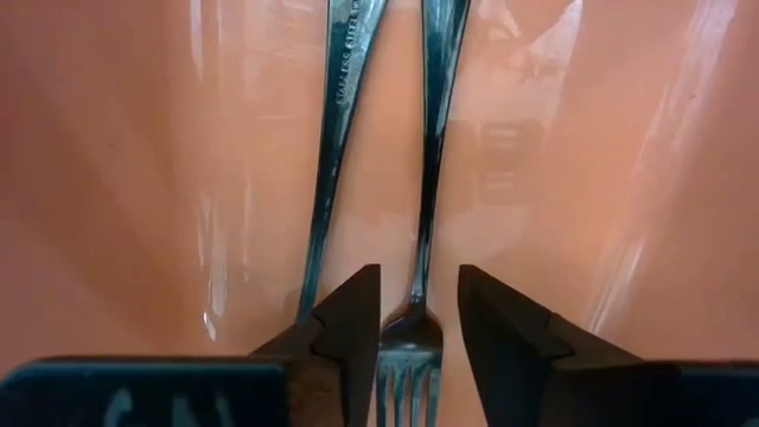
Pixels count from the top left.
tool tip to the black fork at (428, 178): 3 cm
